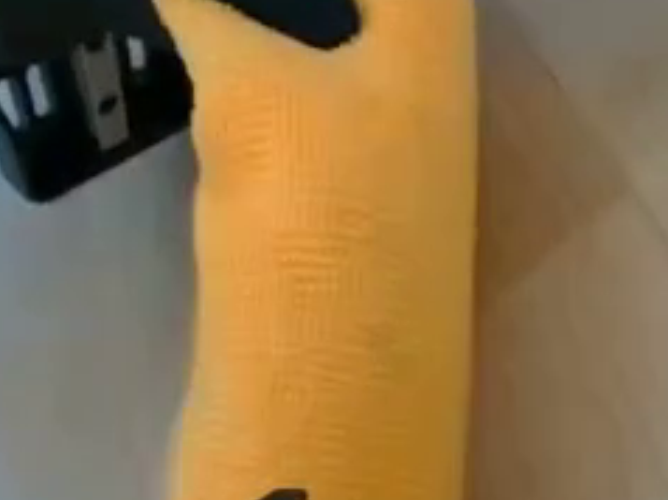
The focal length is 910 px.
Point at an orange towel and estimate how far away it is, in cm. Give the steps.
Pixel: (335, 130)
Endpoints: (188, 398), (466, 391)
Span in pixels = √((466 − 188)² + (398 − 391)²) = 278 px
Physical span ≈ 4.5 cm
Depth = focal length × physical span / span in pixels = 910 × 4.5 / 278 = 14.7 cm
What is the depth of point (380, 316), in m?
0.141
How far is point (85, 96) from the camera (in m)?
0.225
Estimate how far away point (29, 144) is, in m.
0.219
